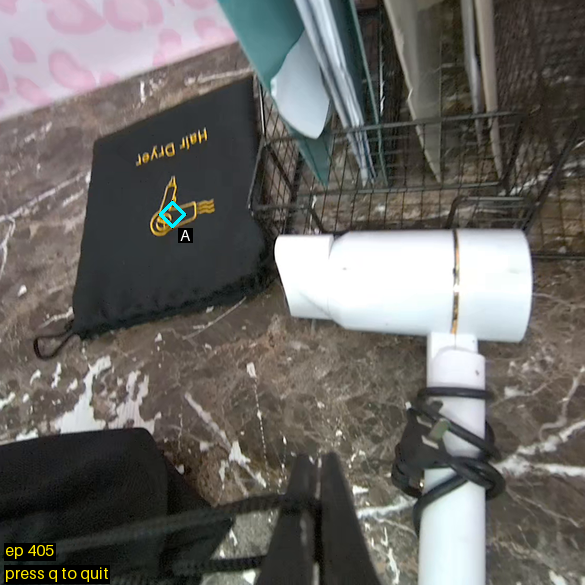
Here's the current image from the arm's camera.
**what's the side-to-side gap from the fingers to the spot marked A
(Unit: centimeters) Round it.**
left: 15

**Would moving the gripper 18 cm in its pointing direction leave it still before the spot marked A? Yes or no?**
yes

